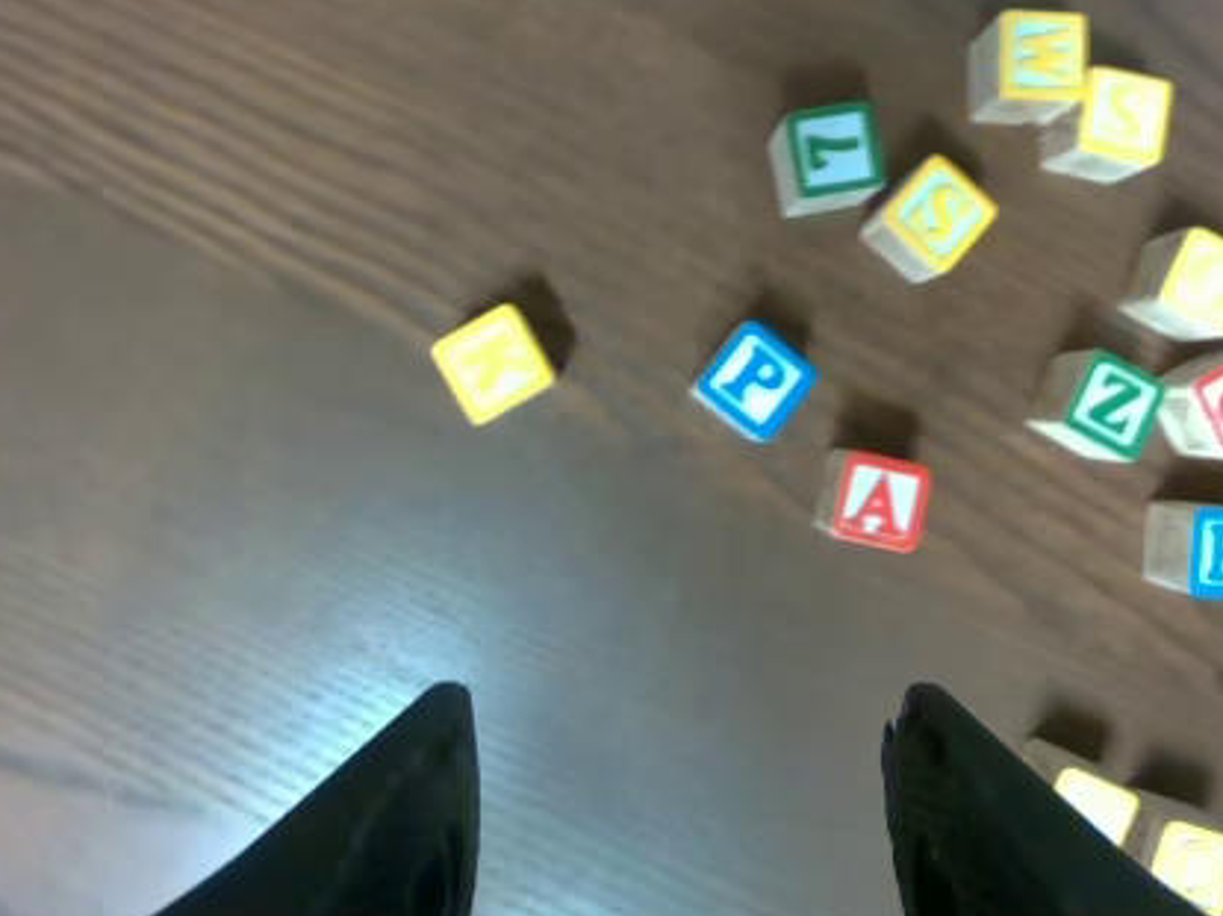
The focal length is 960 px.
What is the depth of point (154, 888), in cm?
33.6
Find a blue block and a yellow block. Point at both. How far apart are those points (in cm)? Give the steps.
Blue block: pixel (758, 381), depth ≈ 32.0 cm
Yellow block: pixel (1215, 272), depth ≈ 33.0 cm
Difference in the image plane ≈ 16.4 cm
Depth difference = 33.0 − 32.0 = 1.0 cm
Distance = √(difference in the image plane² + depth difference²) = √(16.4² + 1.0²) = 16.4 cm
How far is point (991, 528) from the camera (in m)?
0.356
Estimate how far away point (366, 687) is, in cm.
34.1
